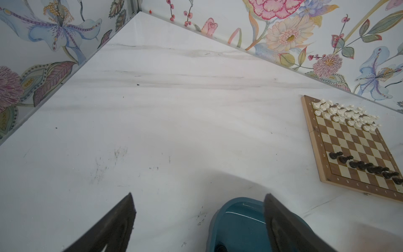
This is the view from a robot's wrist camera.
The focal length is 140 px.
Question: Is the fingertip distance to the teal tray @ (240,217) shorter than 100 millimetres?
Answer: No

